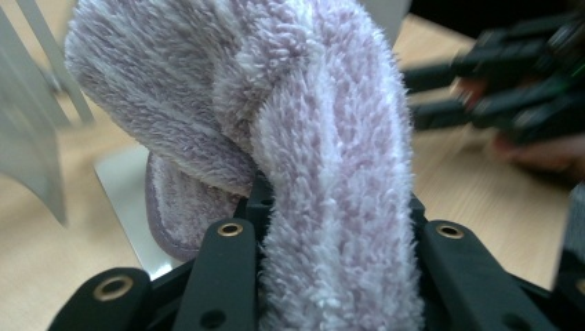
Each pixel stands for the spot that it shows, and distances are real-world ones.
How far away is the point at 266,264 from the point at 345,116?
4.0cm

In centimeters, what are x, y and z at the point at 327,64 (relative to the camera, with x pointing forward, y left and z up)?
(7.6, -0.9, 2.6)

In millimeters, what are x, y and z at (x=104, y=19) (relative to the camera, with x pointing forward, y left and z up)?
(87, 56, 43)

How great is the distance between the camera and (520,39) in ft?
0.665

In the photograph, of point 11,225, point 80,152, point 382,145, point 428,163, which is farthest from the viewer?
point 428,163

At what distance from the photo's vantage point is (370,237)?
0.066 meters

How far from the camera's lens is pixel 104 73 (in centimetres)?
9.2

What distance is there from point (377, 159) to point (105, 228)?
0.554 feet

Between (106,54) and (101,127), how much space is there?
0.529 feet

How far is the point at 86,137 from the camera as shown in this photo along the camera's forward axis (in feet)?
0.713

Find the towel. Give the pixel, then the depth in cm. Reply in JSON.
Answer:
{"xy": [324, 179], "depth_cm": 6.9}

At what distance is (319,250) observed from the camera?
6.6 cm

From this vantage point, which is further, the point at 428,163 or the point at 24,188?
the point at 428,163

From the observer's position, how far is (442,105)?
0.190 m

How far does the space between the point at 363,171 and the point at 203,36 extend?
59 mm

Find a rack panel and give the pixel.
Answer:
(32, 138)

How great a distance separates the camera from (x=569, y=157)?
210 mm

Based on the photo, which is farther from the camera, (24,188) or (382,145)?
(24,188)

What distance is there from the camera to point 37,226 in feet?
0.554
